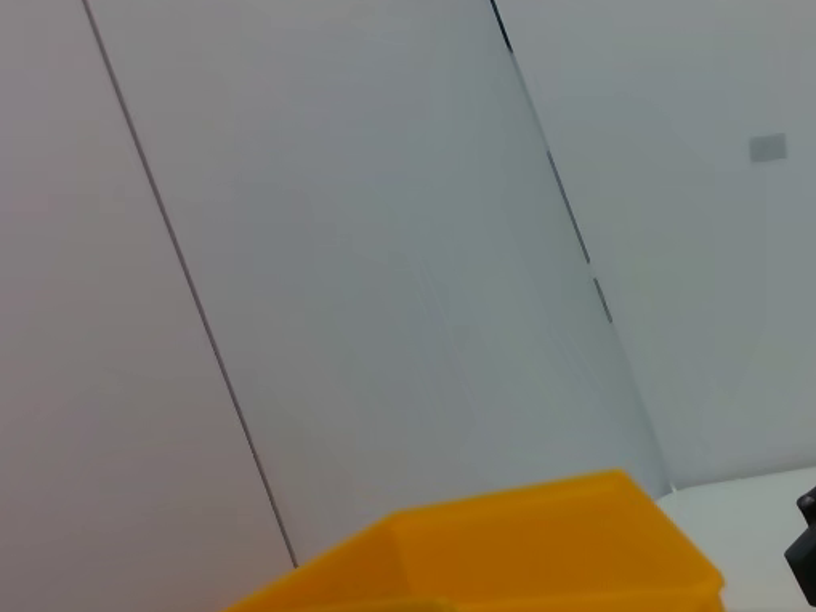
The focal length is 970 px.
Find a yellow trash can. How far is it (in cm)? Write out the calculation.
Pixel: (565, 580)
Edge pixels: (282, 577), (720, 577)
Apparent span = 720 - 282 = 438 px
Actual span ≈ 24.0 cm
Depth = focal length * actual span / apparent span = 970 * 24.0 / 438 = 53.2 cm
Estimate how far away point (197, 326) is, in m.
0.611
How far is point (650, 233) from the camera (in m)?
0.873
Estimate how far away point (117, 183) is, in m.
0.599
